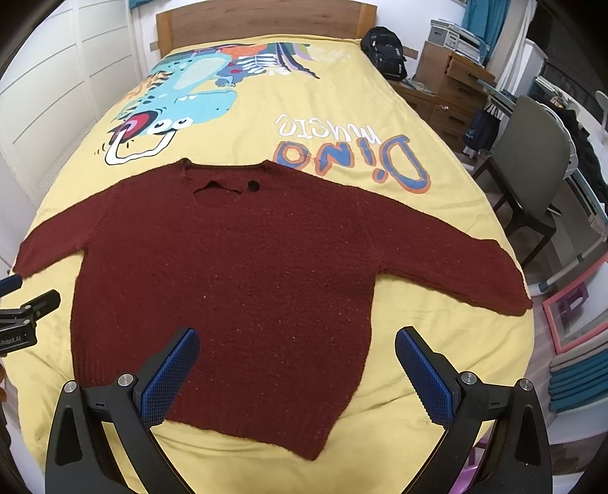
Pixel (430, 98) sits 118.8 cm from the camera.
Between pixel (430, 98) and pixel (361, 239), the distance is 163.6 cm.
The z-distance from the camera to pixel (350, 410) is 24.7 cm.
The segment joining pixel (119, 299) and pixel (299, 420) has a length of 31.4 cm.
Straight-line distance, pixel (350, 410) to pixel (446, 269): 27.0 cm.
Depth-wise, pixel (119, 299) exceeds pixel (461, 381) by 22.3 cm.
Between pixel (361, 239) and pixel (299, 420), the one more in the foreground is pixel (299, 420).
